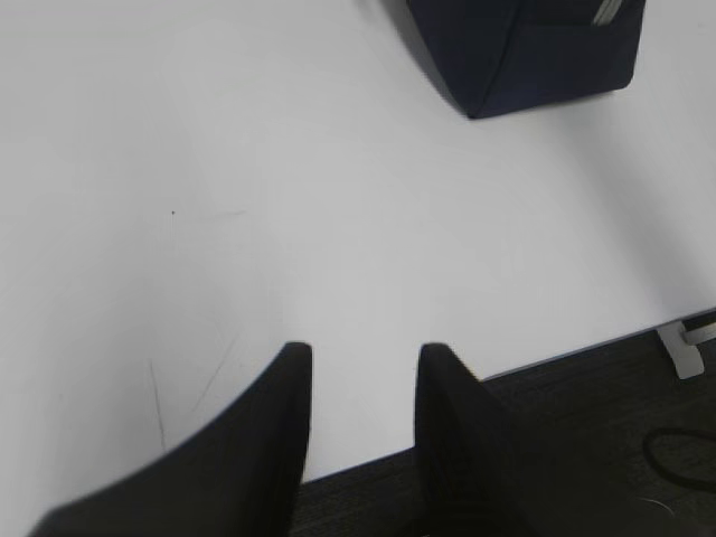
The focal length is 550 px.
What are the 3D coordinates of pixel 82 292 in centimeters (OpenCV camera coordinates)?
(-17.0, 2.6, 34.2)

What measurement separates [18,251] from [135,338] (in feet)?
0.328

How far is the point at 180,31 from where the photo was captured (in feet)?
1.461

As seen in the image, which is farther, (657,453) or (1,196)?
(657,453)

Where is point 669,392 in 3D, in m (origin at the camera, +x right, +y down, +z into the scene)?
(0.587, 0.268, 1.047)

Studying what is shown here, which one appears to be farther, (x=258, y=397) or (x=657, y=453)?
(x=657, y=453)

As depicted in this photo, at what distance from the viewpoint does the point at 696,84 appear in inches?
17.59

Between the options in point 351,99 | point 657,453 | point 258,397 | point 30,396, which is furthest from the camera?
point 657,453

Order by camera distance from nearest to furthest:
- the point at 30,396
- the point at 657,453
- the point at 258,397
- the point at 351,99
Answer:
the point at 258,397
the point at 30,396
the point at 351,99
the point at 657,453

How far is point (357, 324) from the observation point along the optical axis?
0.342 metres

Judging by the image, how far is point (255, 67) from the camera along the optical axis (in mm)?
433

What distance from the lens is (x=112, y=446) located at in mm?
304

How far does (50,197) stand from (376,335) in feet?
0.773

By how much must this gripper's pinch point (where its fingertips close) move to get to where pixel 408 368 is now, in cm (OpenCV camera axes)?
(2.8, 4.0, 21.1)

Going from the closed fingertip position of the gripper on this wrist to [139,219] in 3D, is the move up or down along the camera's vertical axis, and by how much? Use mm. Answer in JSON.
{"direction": "up", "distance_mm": 52}

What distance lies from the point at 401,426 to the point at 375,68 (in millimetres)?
274

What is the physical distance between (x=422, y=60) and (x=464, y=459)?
1.345 feet

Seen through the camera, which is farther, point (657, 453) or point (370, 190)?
point (657, 453)

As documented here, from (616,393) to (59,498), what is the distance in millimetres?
997

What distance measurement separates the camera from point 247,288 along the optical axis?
34.9 centimetres

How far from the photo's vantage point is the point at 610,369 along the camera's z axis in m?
1.061

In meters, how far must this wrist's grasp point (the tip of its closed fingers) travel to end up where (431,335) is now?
0.226

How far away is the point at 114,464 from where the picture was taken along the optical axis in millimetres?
300

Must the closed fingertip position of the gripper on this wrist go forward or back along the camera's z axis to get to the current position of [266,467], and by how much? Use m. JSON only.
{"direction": "back", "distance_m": 0.051}

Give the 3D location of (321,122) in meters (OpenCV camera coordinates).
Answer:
(-0.027, -0.095, 0.412)

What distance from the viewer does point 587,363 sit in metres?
1.065
